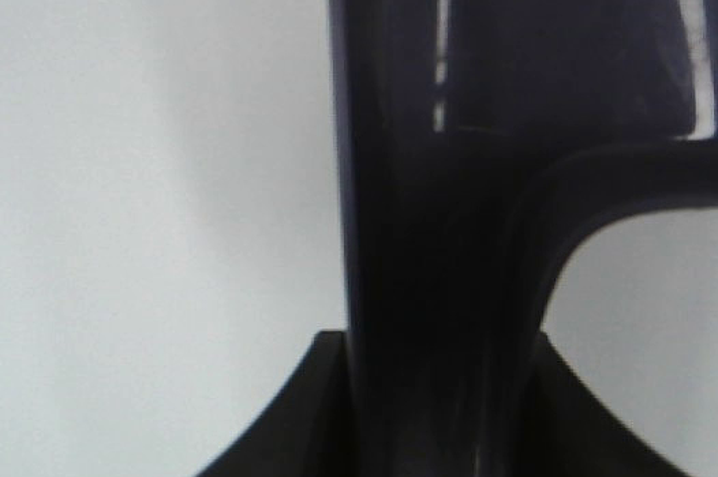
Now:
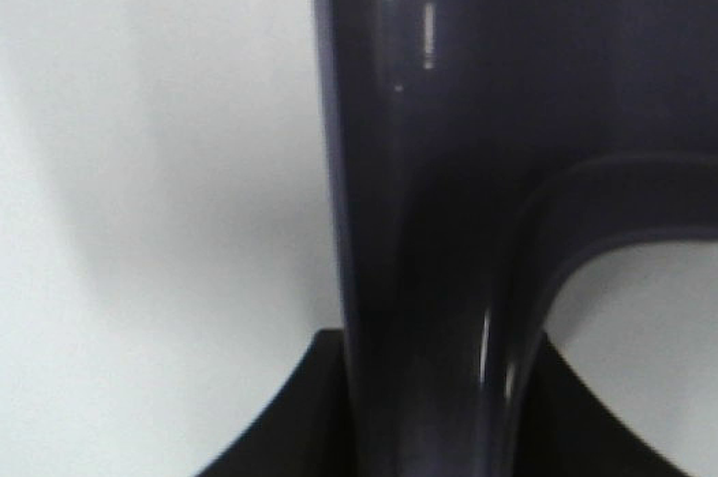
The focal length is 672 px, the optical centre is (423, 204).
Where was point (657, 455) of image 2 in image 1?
on the gripper
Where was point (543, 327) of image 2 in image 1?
on the gripper
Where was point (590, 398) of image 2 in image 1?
on the gripper
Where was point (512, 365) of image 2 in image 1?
on the gripper
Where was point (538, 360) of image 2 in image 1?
on the gripper
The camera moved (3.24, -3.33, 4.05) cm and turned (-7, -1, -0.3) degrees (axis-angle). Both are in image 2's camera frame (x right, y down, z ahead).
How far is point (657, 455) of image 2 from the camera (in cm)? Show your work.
Match in image 1: it moves with the camera, so can't triangulate
Estimated depth ≈ 8.0 cm
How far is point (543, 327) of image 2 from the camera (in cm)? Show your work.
Match in image 1: it moves with the camera, so can't triangulate
Estimated depth ≈ 11.6 cm
